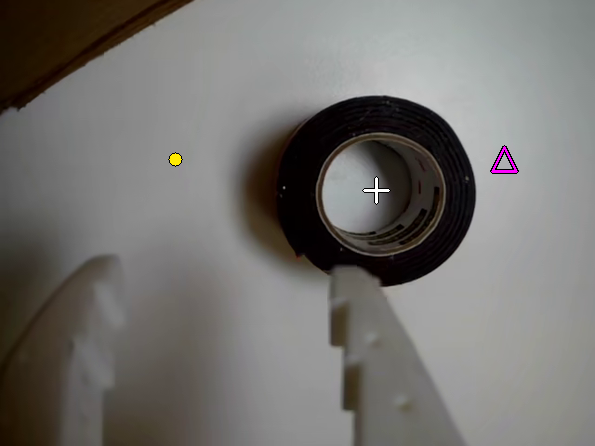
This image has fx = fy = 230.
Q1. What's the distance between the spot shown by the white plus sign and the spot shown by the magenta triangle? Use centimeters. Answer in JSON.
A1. {"answer_cm": 10.2}

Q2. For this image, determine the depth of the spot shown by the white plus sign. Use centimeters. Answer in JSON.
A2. {"answer_cm": 18.2}

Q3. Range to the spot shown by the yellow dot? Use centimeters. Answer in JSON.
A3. {"answer_cm": 16.3}

